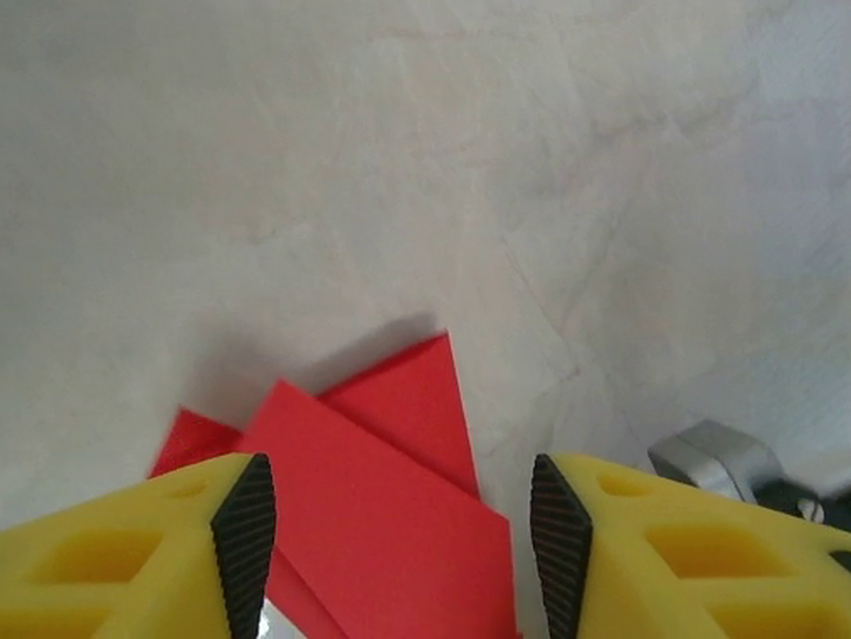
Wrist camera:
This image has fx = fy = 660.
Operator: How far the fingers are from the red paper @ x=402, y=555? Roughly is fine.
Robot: That's about 9 centimeters.
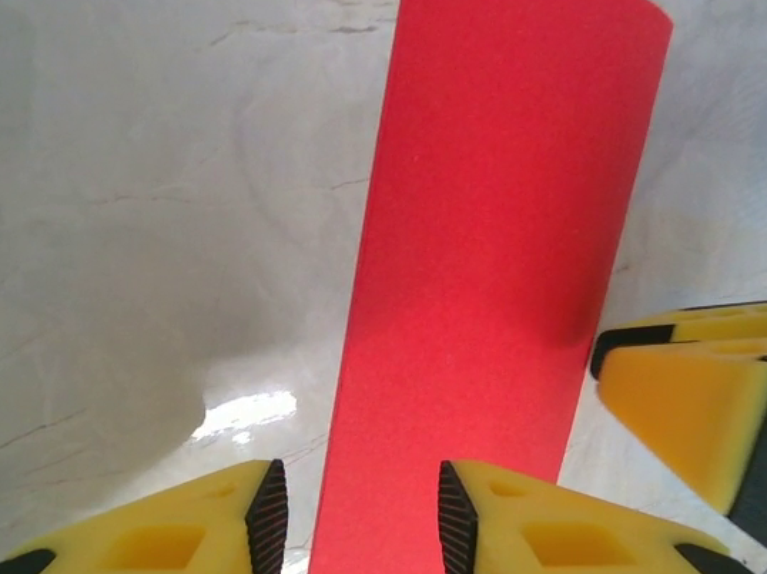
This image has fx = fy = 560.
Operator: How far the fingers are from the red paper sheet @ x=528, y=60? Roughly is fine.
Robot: That's about 10 centimeters.
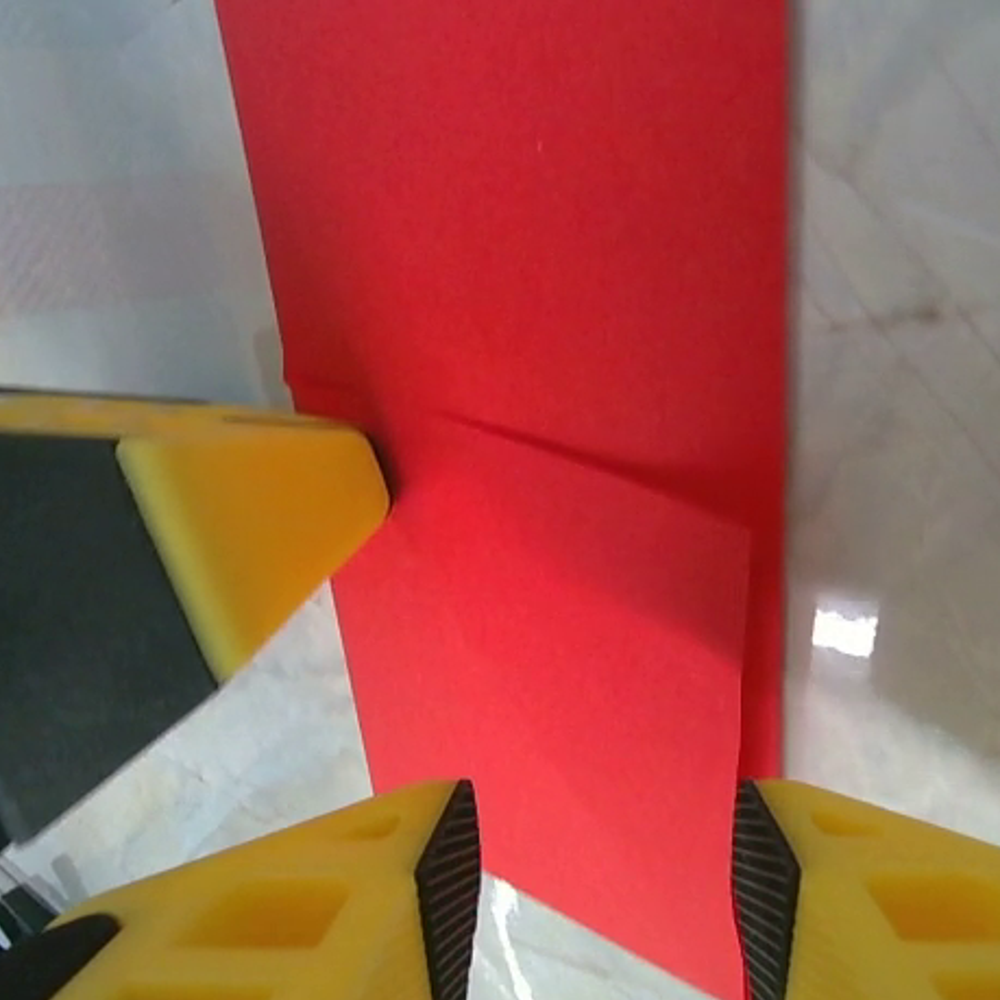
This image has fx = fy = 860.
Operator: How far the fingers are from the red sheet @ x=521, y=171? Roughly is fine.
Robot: That's about 8 centimeters.
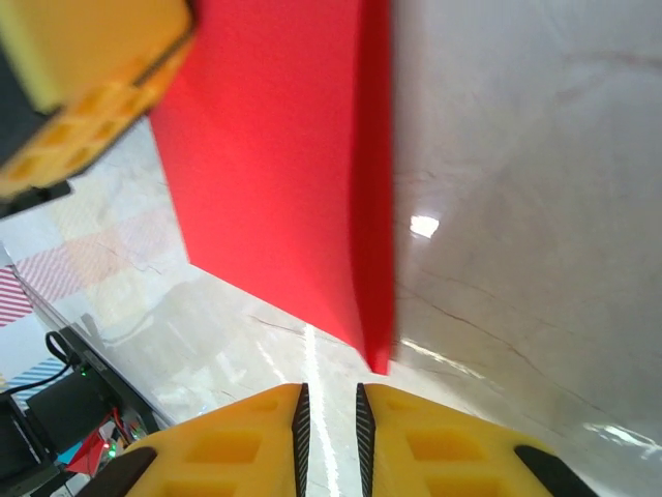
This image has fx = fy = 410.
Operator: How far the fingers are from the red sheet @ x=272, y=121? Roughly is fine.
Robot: That's about 7 centimeters.
